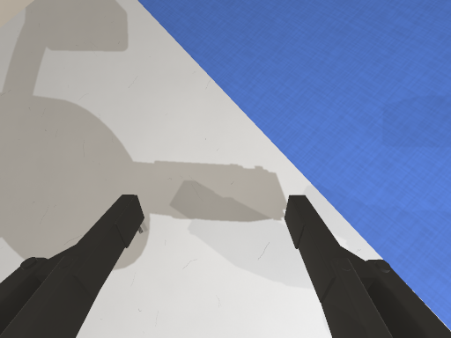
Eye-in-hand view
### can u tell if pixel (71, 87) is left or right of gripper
left

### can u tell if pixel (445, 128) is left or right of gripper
right

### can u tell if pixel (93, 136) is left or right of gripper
left

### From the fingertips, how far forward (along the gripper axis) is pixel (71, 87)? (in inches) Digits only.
4.4

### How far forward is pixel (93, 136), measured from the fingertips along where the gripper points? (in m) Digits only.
0.071

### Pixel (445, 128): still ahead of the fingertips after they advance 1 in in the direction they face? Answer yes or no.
Yes.

